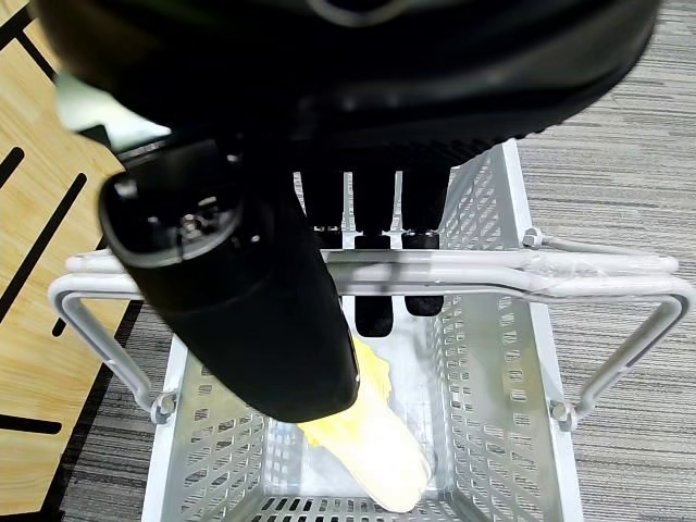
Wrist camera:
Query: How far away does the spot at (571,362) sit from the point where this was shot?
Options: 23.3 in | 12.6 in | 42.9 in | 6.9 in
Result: 23.3 in
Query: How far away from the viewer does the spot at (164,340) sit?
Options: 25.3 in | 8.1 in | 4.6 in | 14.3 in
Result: 25.3 in
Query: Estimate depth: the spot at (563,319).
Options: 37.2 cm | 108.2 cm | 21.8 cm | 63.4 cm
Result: 63.4 cm
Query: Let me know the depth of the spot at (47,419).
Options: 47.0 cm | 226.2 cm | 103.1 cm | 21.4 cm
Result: 47.0 cm
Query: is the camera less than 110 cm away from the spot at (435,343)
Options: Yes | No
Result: Yes
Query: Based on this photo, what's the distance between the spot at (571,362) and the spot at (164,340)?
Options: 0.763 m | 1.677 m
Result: 0.763 m
